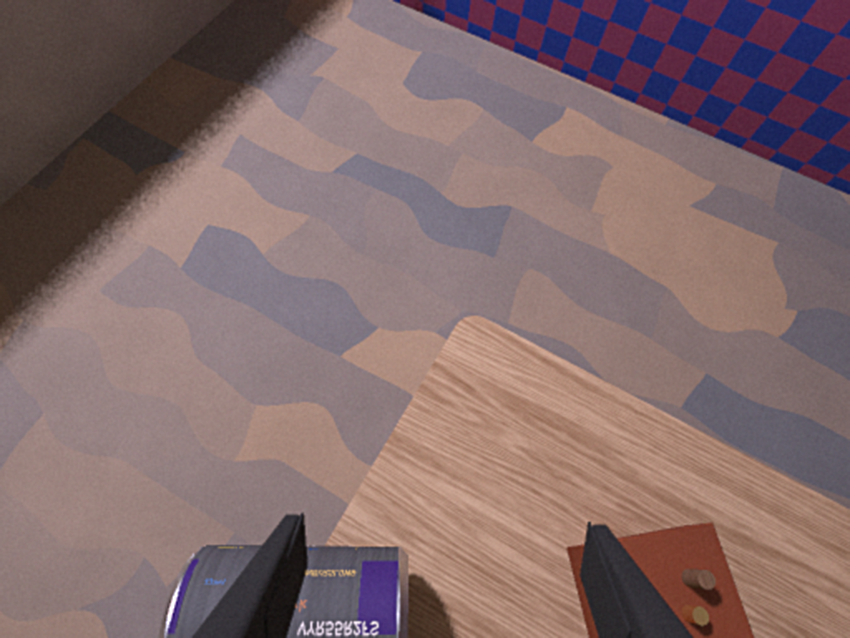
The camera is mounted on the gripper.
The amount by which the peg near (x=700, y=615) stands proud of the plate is 12 mm.
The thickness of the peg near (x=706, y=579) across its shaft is 9 mm.
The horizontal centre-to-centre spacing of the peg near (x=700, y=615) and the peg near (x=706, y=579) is 17 mm.
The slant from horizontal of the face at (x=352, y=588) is 30 deg.
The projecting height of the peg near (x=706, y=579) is 17 mm.
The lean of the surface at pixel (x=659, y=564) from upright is 90 deg.
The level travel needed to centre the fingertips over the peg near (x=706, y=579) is 149 mm.
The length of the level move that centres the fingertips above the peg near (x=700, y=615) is 148 mm.
